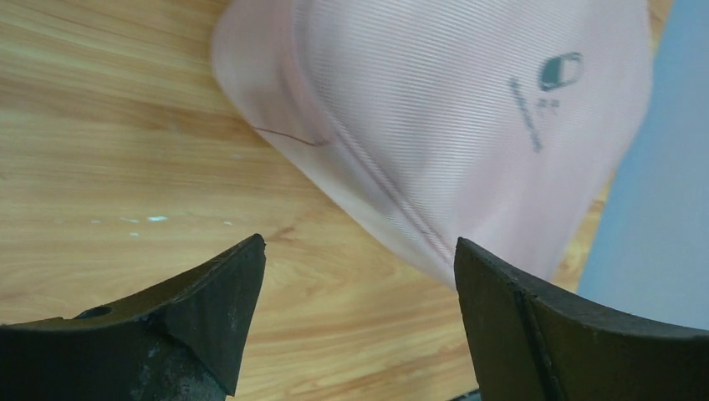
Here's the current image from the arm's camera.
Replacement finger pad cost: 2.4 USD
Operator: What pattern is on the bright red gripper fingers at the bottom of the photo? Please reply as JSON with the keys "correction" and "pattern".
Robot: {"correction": "The gripper fingers are black, not bright red.", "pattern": "none, they look plain"}
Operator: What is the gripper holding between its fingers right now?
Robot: Nothing, it's empty
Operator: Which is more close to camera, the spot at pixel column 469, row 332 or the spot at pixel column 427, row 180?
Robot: The spot at pixel column 469, row 332
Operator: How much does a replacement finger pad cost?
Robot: A replacement finger pad costs 2.4 USD.
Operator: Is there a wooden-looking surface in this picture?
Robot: Yes, a light brown surface with wood grain is visible.
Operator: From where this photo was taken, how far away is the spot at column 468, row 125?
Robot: 17.0 cm
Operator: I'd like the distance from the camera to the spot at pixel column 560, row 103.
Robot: 20.8 cm
